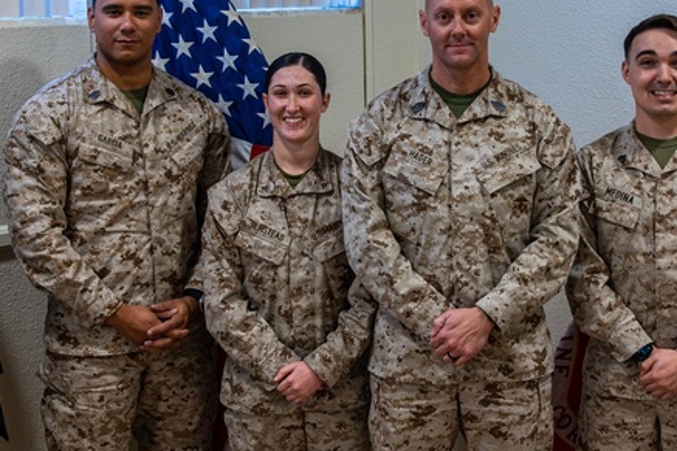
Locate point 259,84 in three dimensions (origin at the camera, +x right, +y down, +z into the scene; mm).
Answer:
(-223, -403, 3404)

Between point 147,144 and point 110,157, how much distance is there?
3.9 inches

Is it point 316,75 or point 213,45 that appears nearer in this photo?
point 316,75

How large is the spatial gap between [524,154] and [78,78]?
3.53 ft

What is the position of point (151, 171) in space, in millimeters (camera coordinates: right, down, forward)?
(-447, -131, 2888)

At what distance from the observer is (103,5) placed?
2.81 m

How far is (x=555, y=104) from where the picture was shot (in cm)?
384

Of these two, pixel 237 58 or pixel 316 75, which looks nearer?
pixel 316 75

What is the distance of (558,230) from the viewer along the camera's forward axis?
2.67m

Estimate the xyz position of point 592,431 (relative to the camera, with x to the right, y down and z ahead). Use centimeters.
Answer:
(62, 50, 283)

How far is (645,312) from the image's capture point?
273 centimetres

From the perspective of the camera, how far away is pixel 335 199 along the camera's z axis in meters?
2.87

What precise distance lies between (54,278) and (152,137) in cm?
41

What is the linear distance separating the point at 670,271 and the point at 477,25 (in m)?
0.72

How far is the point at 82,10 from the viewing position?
3.30 meters

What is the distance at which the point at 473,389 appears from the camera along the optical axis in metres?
2.75

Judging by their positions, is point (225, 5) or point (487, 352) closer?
point (487, 352)

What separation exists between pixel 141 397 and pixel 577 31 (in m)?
1.78

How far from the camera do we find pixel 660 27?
264 cm

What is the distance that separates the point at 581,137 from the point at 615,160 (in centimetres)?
101

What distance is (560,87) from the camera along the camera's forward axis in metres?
3.81
